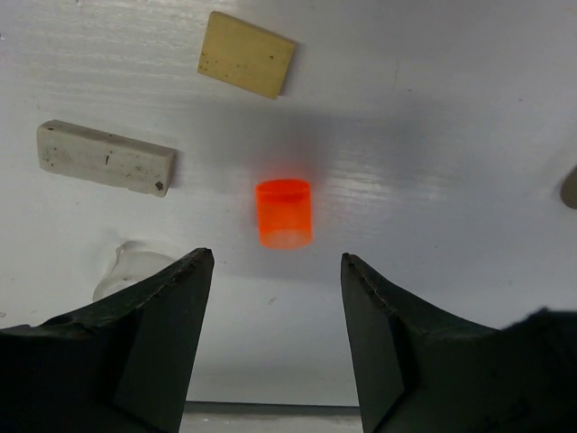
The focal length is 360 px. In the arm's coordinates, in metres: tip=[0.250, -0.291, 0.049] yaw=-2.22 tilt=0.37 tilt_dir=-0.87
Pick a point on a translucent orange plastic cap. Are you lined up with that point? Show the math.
Translucent orange plastic cap: pixel (283, 198)
Spot straight below the gripper: (271, 228)
Error right in the picture ≈ 0.007 m
Error up in the picture ≈ 0.016 m
Picture right, in the arm's axes = (cos(yaw), sin(yaw)) = (cos(-2.22), sin(-2.22)) = (-0.605, -0.797)
Picture up, in the arm's axes = (-sin(yaw), cos(yaw)) = (0.797, -0.605)
Move = error right * picture right + error up * picture up = 0.007 * (-0.605, -0.797) + 0.016 * (0.797, -0.605) = (0.009, -0.015) m
Goal = tip + move = (0.250, -0.291) + (0.009, -0.015) = (0.259, -0.306) m
Distance to move = sqrt(0.009^2 + (-0.015)^2) = 0.017 m
Lined up (within 0.02 m)? 0.017 < 0.02, so yes
